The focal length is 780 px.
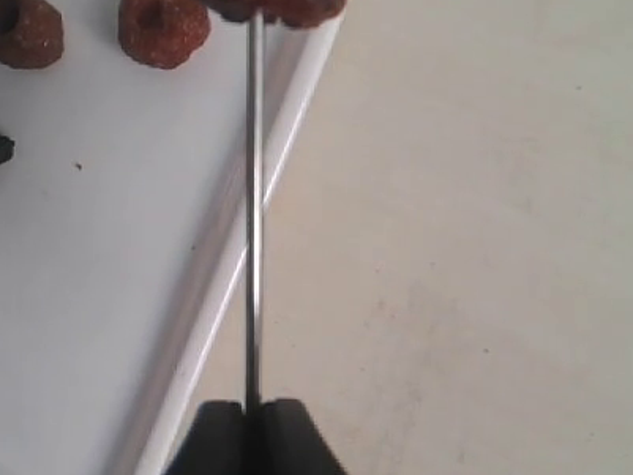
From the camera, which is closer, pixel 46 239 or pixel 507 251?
pixel 507 251

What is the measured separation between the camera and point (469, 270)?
20.8cm

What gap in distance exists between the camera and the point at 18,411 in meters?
0.243

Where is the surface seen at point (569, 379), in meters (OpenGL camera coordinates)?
(0.062, -0.035, -0.202)

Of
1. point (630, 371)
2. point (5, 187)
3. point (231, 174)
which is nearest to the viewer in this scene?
point (630, 371)

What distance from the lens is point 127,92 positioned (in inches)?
9.20

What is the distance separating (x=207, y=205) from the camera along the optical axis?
8.90 inches

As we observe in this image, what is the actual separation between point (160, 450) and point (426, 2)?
146 mm

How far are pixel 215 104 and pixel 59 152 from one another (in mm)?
54

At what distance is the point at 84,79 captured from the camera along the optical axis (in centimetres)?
23.7

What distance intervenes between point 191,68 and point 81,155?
0.147 ft

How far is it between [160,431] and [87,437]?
2.9cm

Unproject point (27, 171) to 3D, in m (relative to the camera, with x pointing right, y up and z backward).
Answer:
(-0.092, 0.021, -0.242)

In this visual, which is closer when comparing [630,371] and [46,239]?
[630,371]

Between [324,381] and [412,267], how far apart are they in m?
0.040

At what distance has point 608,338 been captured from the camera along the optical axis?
20.0cm

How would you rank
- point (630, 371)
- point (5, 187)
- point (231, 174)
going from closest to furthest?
point (630, 371), point (231, 174), point (5, 187)

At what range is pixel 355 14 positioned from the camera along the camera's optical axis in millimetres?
217

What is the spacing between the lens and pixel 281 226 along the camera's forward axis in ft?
0.726

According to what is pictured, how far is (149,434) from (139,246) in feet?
0.184

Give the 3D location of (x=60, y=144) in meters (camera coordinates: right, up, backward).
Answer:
(-0.080, 0.029, -0.239)

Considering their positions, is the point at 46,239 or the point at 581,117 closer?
the point at 581,117

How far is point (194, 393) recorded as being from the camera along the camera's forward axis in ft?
0.738
